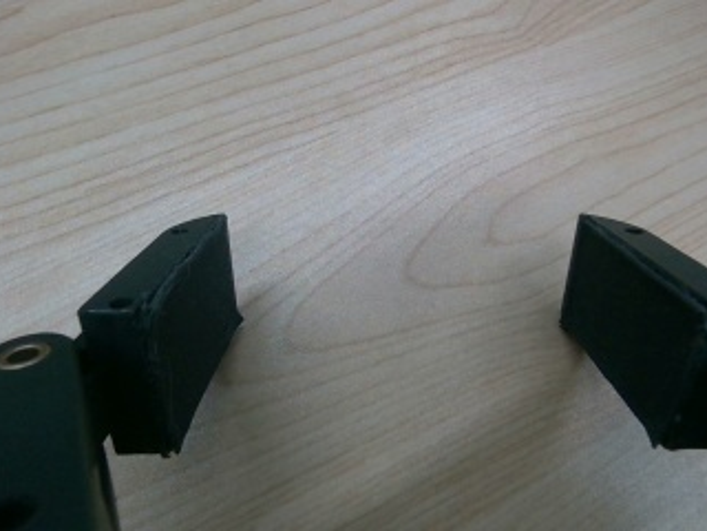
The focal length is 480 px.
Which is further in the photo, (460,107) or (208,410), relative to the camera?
(460,107)

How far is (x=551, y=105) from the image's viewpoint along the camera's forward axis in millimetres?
127

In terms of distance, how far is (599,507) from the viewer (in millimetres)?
87

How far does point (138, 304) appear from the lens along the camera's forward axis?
0.064 metres

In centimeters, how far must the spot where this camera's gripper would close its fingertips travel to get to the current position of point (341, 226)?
1.4

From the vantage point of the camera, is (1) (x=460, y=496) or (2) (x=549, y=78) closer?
(1) (x=460, y=496)

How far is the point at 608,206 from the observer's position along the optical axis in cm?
11.4

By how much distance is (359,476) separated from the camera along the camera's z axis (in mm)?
91

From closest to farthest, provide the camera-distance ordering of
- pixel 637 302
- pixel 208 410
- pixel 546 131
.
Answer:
pixel 637 302, pixel 208 410, pixel 546 131

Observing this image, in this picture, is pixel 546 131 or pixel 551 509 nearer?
pixel 551 509

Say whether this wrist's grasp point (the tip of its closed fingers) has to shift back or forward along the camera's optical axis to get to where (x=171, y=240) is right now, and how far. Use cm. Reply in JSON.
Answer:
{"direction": "back", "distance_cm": 2.6}

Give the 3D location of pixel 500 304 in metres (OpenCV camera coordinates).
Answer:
(0.032, 0.009, 0.104)

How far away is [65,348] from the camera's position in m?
0.063

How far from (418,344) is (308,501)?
0.037m

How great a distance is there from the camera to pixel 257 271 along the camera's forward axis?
10.9 cm

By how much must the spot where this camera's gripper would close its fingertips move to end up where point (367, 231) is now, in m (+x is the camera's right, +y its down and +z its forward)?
(-0.006, -0.003, 0.005)

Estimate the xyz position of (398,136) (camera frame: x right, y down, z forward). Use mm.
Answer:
(12, -33, 124)

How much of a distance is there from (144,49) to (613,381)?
0.143 m

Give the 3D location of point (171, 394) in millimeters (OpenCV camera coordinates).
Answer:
(-26, 19, 70)

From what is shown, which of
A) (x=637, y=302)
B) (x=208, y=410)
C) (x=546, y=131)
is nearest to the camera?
(x=637, y=302)

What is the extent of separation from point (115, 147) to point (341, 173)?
0.189ft

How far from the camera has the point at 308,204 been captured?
0.116 m

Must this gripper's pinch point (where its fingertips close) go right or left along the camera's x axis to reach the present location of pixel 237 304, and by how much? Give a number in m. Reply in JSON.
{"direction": "left", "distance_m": 0.034}

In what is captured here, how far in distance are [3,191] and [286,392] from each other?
85 mm

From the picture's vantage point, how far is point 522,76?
13.2 cm

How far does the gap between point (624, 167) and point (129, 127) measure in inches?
5.01

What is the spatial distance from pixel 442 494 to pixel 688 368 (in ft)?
0.158
